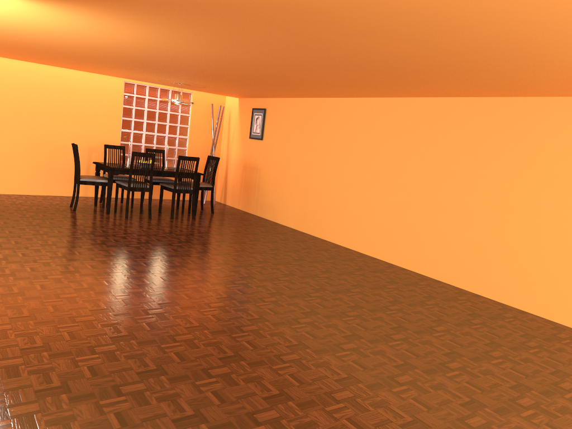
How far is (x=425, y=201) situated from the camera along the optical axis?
485 cm

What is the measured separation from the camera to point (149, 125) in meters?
7.53

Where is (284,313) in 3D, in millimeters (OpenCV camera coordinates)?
(-13, 656, 3298)

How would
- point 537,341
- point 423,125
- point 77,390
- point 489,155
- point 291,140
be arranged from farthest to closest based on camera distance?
point 291,140, point 423,125, point 489,155, point 537,341, point 77,390

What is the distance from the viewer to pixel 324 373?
8.16ft

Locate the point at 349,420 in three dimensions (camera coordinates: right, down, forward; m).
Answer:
(0.27, 0.87, 2.08)

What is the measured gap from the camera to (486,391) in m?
2.51

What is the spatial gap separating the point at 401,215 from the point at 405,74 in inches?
70.9

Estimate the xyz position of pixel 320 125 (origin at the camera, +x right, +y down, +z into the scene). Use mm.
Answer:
(428, -1103, 6169)

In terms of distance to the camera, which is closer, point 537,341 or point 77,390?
point 77,390

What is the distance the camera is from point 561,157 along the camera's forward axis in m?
3.81

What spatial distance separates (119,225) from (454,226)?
351cm

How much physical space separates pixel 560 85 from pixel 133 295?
3.18 meters

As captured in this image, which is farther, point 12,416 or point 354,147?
point 354,147

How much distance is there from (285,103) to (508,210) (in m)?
3.55

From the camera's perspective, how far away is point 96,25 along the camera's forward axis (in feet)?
10.5

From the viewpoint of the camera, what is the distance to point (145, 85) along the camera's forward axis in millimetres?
7388

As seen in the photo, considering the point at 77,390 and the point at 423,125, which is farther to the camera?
the point at 423,125

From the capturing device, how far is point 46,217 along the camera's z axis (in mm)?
5414

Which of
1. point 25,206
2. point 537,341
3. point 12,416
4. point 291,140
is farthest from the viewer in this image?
point 291,140

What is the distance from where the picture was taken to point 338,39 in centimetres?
276

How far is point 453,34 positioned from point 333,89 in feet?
9.18

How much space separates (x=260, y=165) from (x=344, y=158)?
1.84 m
